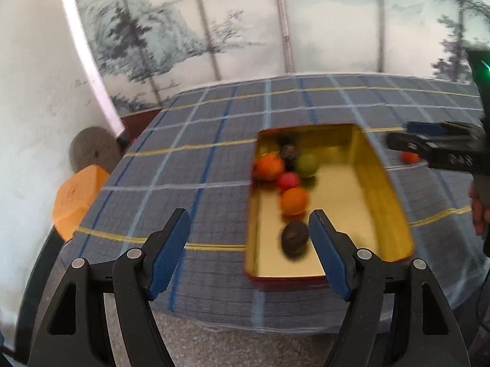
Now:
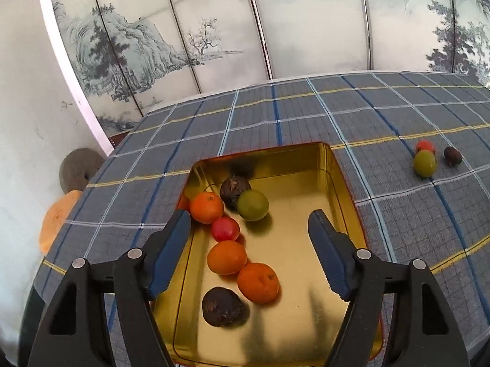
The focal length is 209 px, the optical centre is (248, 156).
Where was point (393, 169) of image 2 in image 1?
hidden
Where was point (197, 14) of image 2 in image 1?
[223, 4]
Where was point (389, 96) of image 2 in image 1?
[400, 97]
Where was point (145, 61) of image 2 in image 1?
[166, 44]
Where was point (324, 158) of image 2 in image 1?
[355, 137]
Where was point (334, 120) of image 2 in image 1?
[357, 110]
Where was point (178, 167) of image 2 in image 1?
[230, 138]
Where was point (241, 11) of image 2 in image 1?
[267, 6]
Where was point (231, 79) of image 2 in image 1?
[252, 69]
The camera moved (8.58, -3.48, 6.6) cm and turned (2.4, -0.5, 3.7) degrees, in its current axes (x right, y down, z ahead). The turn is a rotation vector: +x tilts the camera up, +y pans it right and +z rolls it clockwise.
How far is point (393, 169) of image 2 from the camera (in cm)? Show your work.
Same point in image 1: hidden, so can't triangulate
Depth: about 23.6 cm
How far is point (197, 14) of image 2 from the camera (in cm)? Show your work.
Same point in image 1: (223, 4)
Lens distortion: too large to triangulate
Depth: about 85.0 cm
